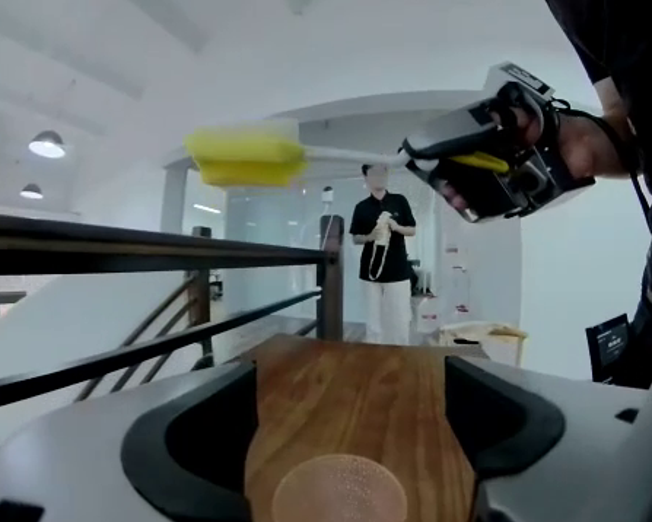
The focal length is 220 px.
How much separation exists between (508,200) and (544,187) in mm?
39

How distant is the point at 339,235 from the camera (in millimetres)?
1594

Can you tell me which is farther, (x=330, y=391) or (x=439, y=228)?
(x=439, y=228)

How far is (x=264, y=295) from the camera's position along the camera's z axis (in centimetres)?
432.7

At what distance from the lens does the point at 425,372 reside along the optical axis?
1.390ft

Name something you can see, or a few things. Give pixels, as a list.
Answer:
- dark railing [111,244]
- cup [342,518]

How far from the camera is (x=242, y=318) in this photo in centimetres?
69.3

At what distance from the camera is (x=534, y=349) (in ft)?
3.55

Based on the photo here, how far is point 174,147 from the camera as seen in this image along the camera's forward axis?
88.18 inches

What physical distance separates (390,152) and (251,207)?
9.454 feet

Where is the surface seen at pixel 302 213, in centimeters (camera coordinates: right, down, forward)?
(-44.0, -87.3, 401.8)

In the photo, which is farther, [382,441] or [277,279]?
[277,279]

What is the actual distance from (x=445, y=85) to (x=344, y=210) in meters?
2.65

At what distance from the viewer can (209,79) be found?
80.34 inches

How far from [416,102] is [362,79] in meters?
0.47

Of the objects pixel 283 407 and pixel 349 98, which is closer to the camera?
pixel 283 407

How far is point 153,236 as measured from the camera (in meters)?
0.39

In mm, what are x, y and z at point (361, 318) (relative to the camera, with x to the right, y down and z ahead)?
(587, 997, 3675)
